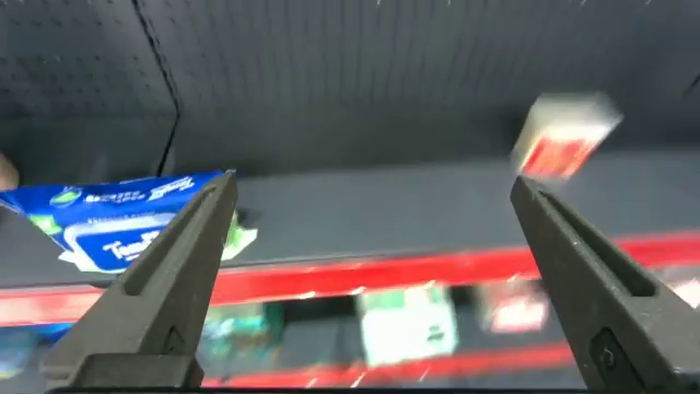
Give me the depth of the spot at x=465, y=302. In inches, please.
31.6 in
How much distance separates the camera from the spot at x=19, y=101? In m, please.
0.554 m
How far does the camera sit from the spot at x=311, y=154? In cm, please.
51.6 cm
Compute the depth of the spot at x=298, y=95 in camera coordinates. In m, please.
0.585 m
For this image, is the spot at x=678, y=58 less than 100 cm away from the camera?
yes
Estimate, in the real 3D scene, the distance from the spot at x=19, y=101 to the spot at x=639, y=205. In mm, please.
897 mm
